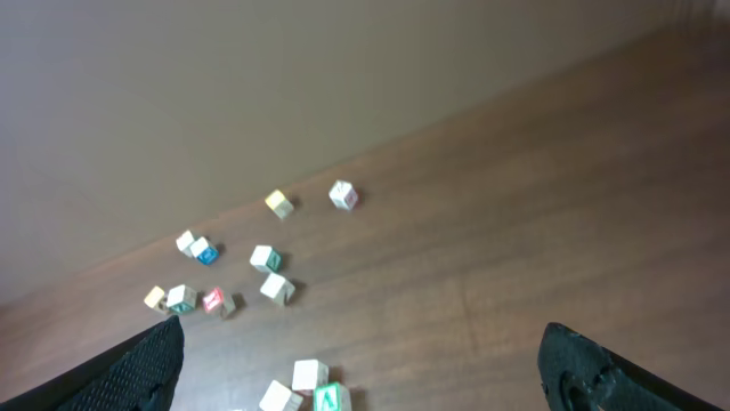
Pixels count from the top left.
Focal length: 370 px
Relative to the camera, the plain cube located at (277, 289) sits at a depth of 19.9 inches.
Relative to the jaws, the side-to-side position of the plain cube located at (277, 289) is 4.6 inches to the left.
